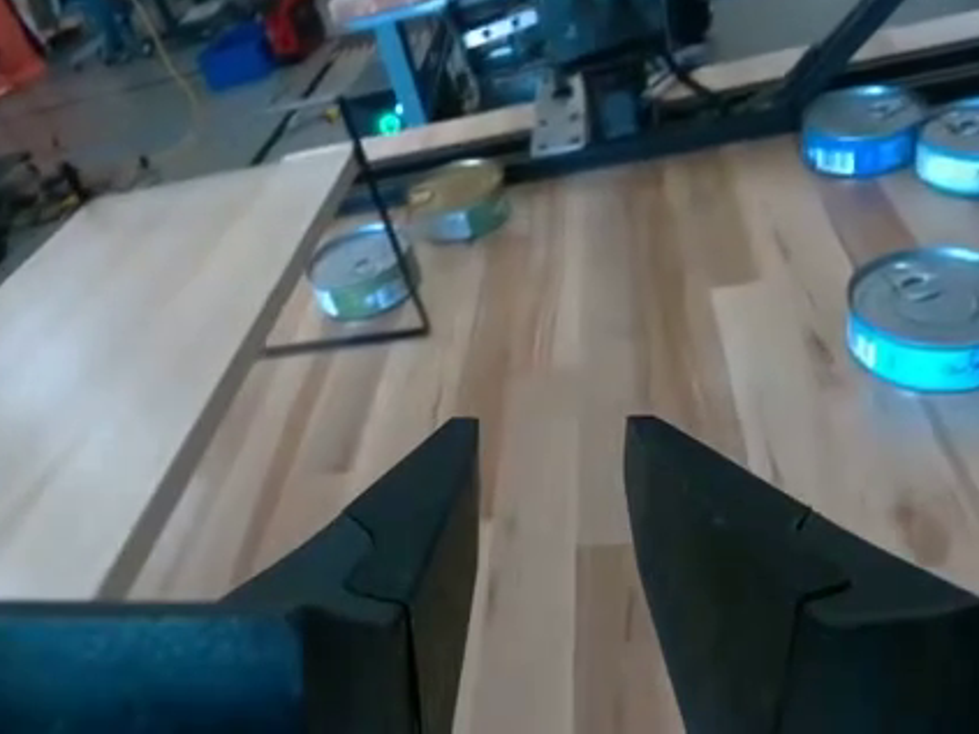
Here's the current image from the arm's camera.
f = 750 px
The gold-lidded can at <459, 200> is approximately 8.0 centimetres in width.
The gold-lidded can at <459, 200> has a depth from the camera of 62.6 centimetres.
